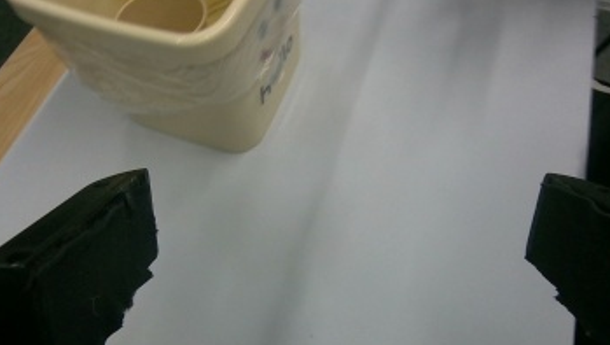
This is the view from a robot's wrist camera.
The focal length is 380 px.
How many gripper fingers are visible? Two dark gripper fingers are visible.
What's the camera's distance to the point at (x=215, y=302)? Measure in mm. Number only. 293
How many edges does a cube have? A cube has twelve edges.
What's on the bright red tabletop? The surface is white, not red; a cream container sits on it.
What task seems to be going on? The gripper is open over a white surface near a cream container, perhaps about to pick something up or put something in it, but the exact task isn't clear.
